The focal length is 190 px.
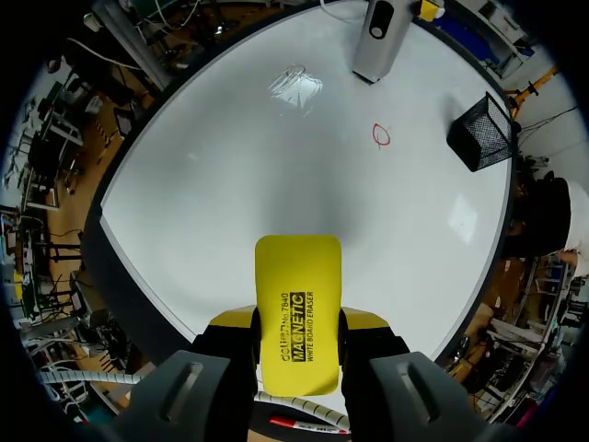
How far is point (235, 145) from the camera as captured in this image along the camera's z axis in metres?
0.210

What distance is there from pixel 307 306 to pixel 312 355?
30mm

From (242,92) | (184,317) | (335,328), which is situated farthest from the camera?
(242,92)

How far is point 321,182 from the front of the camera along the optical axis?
0.676 ft

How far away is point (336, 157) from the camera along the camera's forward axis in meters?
0.208

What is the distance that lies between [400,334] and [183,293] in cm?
27.5

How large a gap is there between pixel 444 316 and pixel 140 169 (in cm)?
49.0

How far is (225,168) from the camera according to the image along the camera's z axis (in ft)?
0.681

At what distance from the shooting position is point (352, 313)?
9.1 centimetres

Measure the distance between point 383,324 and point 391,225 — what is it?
148 millimetres

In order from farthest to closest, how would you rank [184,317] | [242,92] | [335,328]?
[242,92], [184,317], [335,328]

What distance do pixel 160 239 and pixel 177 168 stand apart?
95 millimetres

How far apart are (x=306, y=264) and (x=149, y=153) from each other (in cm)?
28.4

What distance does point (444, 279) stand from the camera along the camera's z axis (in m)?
0.197

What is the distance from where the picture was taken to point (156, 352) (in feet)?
0.619

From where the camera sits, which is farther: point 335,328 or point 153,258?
point 153,258

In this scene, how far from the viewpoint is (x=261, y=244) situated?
0.101 meters

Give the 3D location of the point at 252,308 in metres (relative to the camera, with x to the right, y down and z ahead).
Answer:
(-0.025, 0.044, 0.094)

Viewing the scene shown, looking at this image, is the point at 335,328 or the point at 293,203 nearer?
the point at 335,328

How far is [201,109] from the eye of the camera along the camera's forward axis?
0.215 metres

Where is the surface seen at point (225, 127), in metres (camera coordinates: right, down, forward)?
(-0.094, -0.124, 0.212)

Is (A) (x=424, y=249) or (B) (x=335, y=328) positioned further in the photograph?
(A) (x=424, y=249)

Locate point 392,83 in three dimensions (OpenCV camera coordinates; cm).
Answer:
(14.7, -22.3, 21.8)
